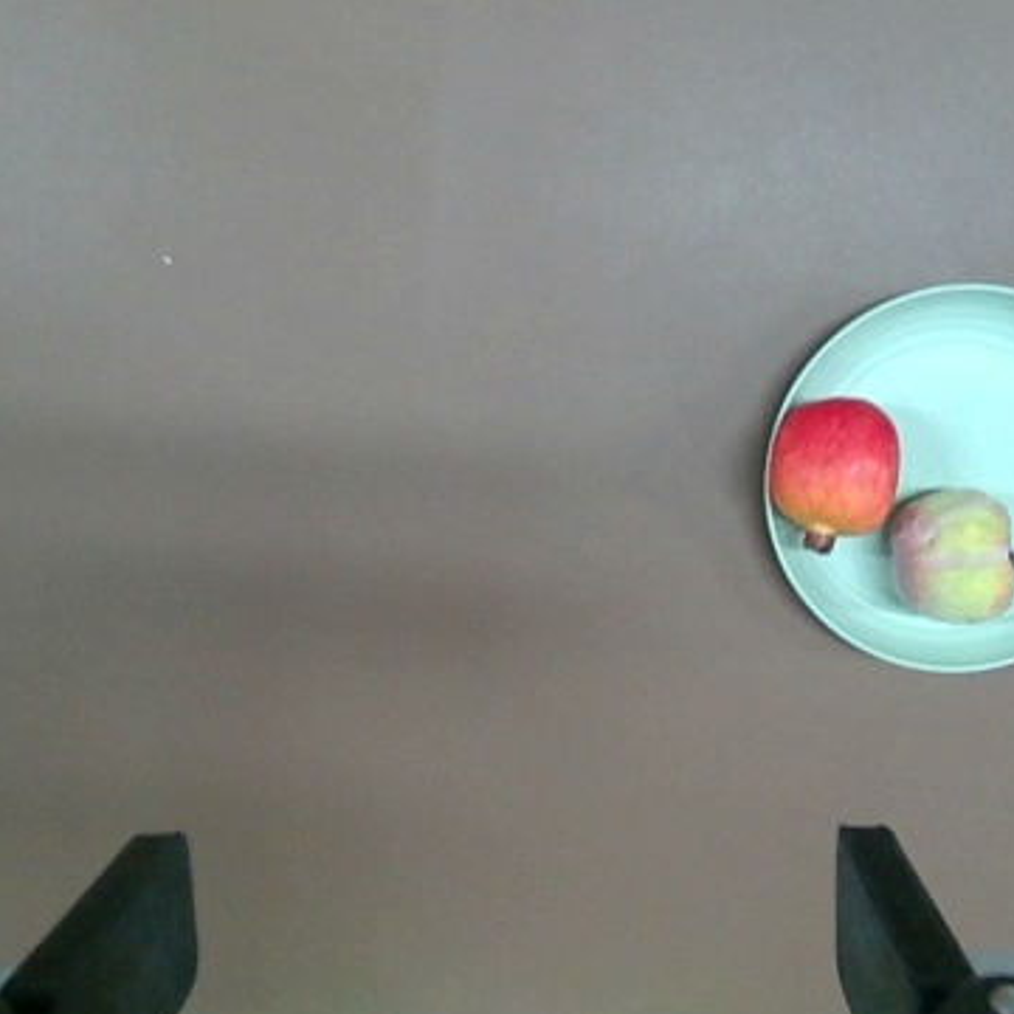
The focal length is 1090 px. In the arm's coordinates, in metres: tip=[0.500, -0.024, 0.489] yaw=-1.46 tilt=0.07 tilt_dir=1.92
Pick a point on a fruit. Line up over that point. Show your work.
Fruit: pixel (835, 460)
Going straight down, the gripper lands at: (613, 444)
Offset right in the image ≈ 0.118 m
Offset up in the image ≈ 0.000 m
Image right, in the arm's axes = (cos(yaw), sin(yaw)) = (cos(-1.46), sin(-1.46)) = (0.111, -0.994)
Image up, in the arm's axes = (-sin(yaw), cos(yaw)) = (0.994, 0.111)
Move = offset right × image right + offset up × image up = 0.118 × (0.111, -0.994) + 0.000 × (0.994, 0.111) = (0.013, -0.117) m
New position = tip + move = (0.500, -0.024) + (0.013, -0.117) = (0.513, -0.141) m
Distance to move = √(0.013² + (-0.117)²) = 0.118 m
Already lined up (within 0.02 m)? 0.118 ≥ 0.02, so no
